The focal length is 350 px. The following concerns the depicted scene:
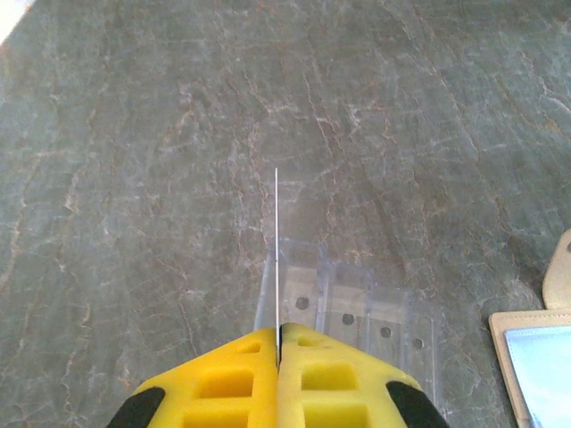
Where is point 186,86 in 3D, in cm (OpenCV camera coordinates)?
(-8.9, -12.1, 32.8)

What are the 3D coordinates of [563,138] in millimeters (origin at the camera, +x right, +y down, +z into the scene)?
(232, -63, 286)

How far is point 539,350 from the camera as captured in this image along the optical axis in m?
0.209

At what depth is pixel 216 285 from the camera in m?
0.241

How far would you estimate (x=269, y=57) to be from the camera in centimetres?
34.2

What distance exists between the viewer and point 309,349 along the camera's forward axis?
7.6 centimetres

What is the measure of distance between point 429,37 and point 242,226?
0.271 m

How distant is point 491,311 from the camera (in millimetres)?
227

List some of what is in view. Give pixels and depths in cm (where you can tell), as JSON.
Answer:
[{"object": "card", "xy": [277, 250]}, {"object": "tray", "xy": [357, 308], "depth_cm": 23.0}]

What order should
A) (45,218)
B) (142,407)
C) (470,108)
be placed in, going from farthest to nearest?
(470,108) > (45,218) > (142,407)

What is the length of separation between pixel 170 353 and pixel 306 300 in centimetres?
9.3

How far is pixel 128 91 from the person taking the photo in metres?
0.329

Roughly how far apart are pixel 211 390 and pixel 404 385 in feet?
0.124

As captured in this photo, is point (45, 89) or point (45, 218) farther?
point (45, 89)

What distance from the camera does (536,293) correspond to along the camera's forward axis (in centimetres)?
23.1

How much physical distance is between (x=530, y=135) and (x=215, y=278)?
0.279 meters

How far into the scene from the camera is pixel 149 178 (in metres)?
0.283
